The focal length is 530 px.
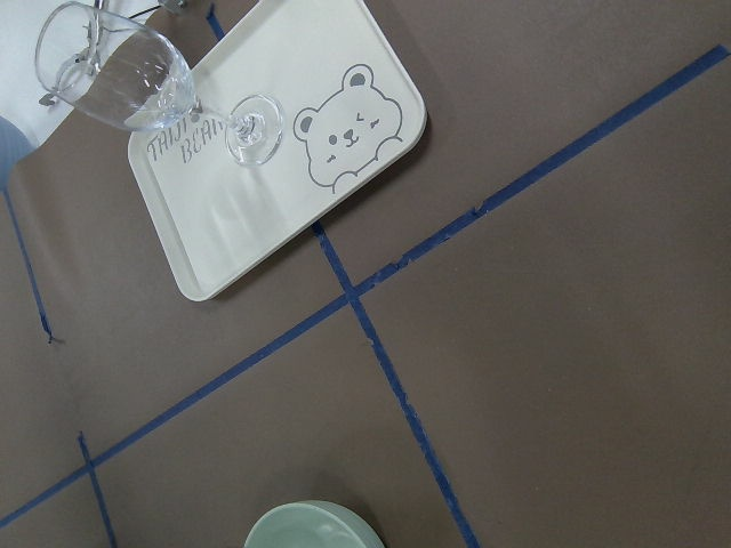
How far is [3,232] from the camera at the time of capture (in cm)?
71.7

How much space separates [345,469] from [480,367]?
15.2 centimetres

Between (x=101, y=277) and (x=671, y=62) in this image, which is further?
(x=101, y=277)

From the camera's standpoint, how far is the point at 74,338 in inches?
24.97

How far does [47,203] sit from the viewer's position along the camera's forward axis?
26.53 inches

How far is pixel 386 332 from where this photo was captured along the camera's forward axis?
44.5 cm

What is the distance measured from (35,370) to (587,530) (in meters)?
0.648

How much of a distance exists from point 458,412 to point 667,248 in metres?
0.190

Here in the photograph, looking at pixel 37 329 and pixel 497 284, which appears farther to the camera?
pixel 37 329

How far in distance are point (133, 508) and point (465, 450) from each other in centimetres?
38.8

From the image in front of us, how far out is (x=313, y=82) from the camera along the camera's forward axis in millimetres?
491

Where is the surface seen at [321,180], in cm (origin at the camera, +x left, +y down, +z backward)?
(4.1, -8.3, -48.1)

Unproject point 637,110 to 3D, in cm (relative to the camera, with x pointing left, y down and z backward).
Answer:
(-18.8, -11.3, -36.6)

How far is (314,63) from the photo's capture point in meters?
0.492

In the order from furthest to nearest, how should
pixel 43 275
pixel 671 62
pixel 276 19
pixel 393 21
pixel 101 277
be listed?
pixel 43 275
pixel 101 277
pixel 276 19
pixel 393 21
pixel 671 62

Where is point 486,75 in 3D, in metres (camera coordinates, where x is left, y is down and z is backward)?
(-0.094, -0.155, -0.418)

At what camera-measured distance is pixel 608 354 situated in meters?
0.367

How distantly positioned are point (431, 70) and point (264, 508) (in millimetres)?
420

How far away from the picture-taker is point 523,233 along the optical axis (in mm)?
397

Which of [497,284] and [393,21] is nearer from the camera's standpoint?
[497,284]

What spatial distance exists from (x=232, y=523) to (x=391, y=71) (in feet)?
1.462

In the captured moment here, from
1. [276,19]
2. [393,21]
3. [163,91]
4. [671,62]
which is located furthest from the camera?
[276,19]

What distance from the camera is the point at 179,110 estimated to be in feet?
1.365
